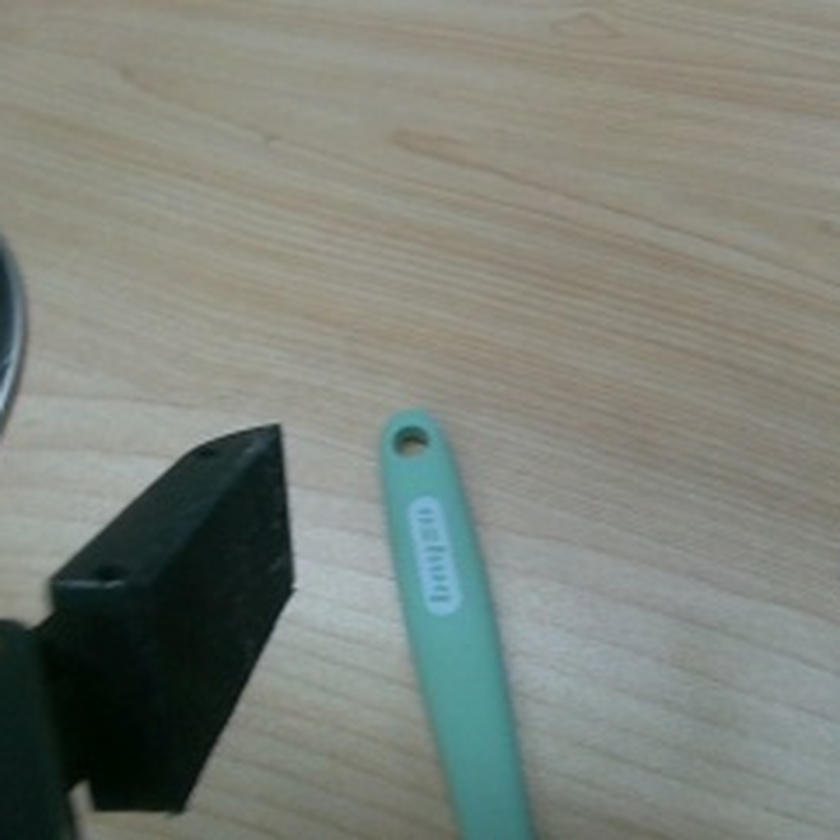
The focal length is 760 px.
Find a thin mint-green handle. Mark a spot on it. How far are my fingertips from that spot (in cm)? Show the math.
Where the fingertips would meet: at (566, 463), depth: about 11.2 cm
Thin mint-green handle: at (432, 533), depth: about 15.3 cm
Ahead = object depth - fingertip depth = 15.3 - 11.2 = 4.1 cm
Right of the fingertips: about -2.4 cm
Down from the fingertips: about 1.7 cm
Distance = sqrt(ahead^2 + right^2 + down^2) = sqrt(4.1^2 + (-2.4)^2 + 1.7^2) = 5.0 cm
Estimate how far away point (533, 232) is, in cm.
19.7
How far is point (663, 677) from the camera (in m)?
0.149
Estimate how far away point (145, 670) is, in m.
0.064
